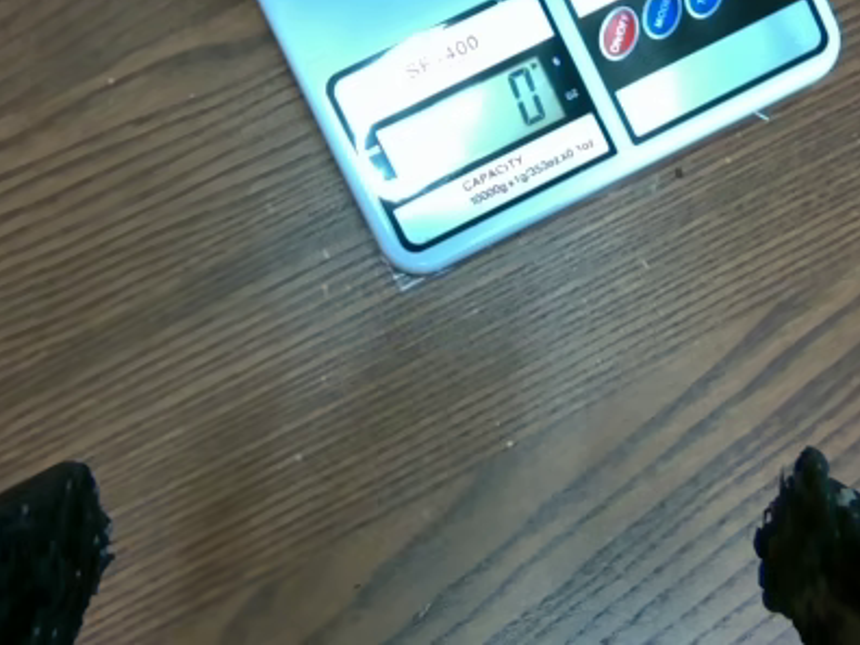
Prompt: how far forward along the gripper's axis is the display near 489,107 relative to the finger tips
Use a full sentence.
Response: Only counting the approach direction, the display near 489,107 is forward of the fingertip plane by 130mm.

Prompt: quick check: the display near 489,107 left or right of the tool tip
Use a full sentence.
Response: Compared with the jaws, the display near 489,107 is off to the right.

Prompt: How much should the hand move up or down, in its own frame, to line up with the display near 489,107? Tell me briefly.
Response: You'd move 21mm up.

